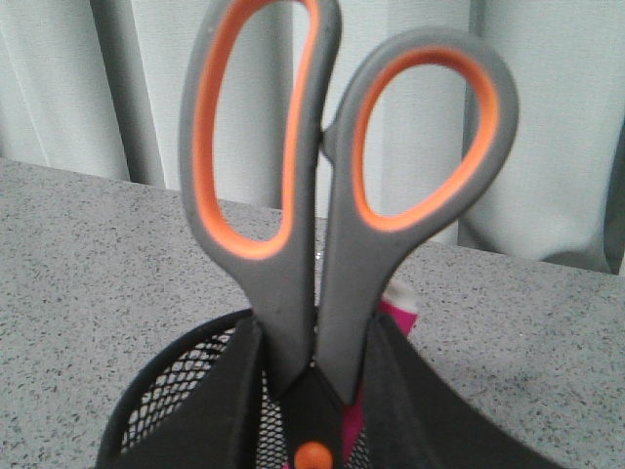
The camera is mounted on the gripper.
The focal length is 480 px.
Tell me the along-axis distance from the gripper's tips to the pen located at x=396, y=313. Give it in cm. Leave out the unit. 0.6
distance from fingertips to the scissors located at x=350, y=249? Give it in cm. Leave out the unit. 3.3
What's the forward offset of the bin located at x=165, y=391 from the fingertips along the tool axis? Give it in cm. Leave out the unit. 1.6
In the wrist view, how should the gripper be shifted to sit in line with the bin located at x=165, y=391? Give it in cm. Leave out the unit. Count right and up as positive. (-4.4, -2.4)
Operator question: is the pen located at x=396, y=313 on the right of the gripper? Yep.
